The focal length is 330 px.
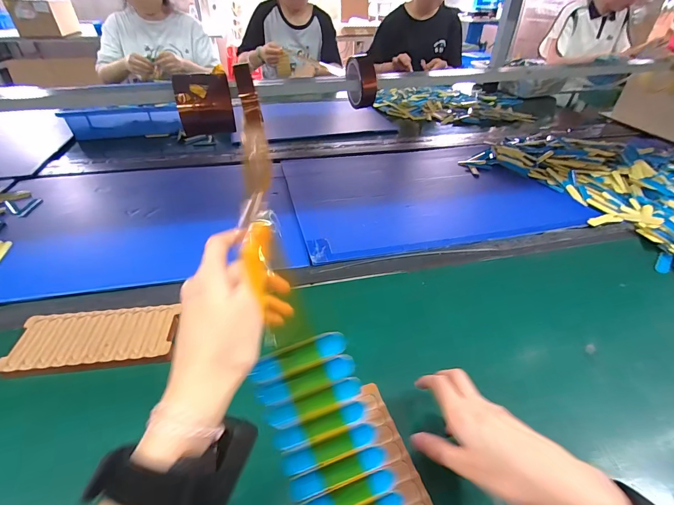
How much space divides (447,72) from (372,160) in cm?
107.8

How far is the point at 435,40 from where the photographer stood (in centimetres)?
170.9

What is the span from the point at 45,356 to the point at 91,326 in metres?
0.048

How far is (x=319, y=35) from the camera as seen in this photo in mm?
1652

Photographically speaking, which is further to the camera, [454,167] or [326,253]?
[454,167]

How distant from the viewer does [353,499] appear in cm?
21.0

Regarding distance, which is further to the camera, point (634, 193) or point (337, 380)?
point (634, 193)

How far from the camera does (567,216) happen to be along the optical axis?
612 mm

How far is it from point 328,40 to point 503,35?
2.763 ft

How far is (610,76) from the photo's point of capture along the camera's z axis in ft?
3.877

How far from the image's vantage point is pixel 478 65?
1523 millimetres

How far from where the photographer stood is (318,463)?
0.209 meters

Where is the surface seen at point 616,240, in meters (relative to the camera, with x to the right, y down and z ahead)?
(0.483, -0.020, 0.568)

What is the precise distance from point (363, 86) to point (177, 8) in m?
1.363

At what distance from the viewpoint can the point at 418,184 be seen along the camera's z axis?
0.742 m

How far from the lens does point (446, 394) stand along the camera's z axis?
0.277 metres

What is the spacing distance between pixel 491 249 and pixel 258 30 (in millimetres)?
1636

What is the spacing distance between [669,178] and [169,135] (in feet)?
4.014

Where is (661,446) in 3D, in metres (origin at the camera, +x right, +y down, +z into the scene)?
(0.320, 0.191, 0.323)

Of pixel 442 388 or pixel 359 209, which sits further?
pixel 359 209

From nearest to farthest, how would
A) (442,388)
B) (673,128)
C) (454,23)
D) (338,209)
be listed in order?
(442,388), (338,209), (673,128), (454,23)

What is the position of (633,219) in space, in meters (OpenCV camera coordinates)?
(0.546, -0.060, 0.604)

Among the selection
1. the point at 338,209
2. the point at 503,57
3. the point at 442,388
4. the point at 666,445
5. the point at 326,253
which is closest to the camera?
the point at 442,388
